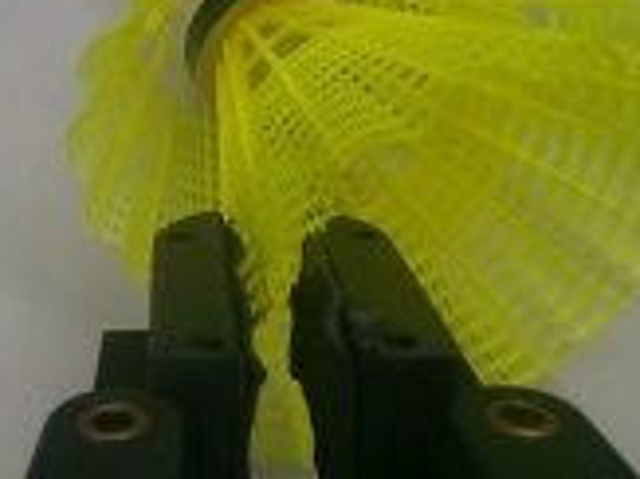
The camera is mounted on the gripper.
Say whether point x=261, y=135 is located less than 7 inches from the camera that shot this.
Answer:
yes
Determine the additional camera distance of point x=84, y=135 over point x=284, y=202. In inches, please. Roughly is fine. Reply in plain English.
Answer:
Point x=84, y=135 is farther from the camera than point x=284, y=202 by 2 inches.
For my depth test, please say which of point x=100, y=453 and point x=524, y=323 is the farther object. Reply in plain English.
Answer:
Of point x=100, y=453 and point x=524, y=323, the one sitting further away is point x=524, y=323.
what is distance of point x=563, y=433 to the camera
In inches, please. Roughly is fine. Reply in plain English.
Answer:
The range from the camera to point x=563, y=433 is 3 inches.
